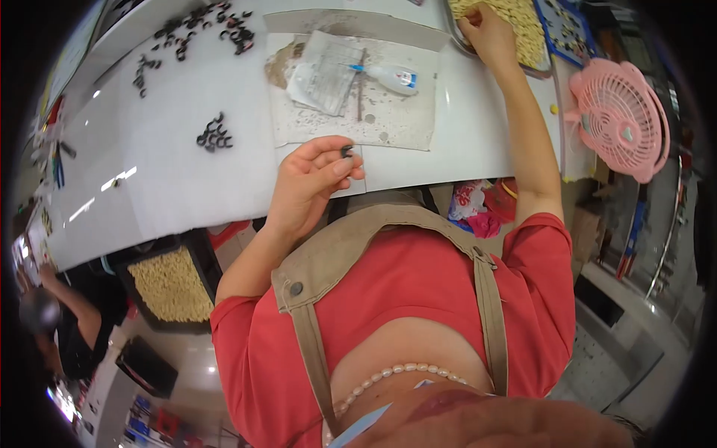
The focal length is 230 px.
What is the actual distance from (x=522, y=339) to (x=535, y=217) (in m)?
0.158

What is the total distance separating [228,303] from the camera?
10.46 inches

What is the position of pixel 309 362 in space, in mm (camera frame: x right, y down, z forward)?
(-41, 98, 151)

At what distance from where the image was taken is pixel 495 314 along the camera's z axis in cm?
16.2

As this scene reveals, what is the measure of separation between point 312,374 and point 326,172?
17.8 centimetres

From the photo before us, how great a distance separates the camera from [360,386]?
0.501ft

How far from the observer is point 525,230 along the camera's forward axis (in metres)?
0.235

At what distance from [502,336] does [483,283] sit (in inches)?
2.08

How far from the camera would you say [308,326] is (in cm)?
17.3

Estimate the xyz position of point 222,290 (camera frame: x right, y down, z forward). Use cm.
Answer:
(-21.4, 8.9, 29.6)

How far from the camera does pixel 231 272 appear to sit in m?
0.290

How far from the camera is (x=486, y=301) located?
174mm

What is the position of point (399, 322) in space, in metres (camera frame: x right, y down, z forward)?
(0.033, 0.080, 0.194)

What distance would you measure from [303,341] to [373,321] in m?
0.061

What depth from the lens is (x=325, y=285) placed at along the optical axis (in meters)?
0.195

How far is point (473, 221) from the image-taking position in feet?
2.133

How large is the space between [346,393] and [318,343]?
0.158ft
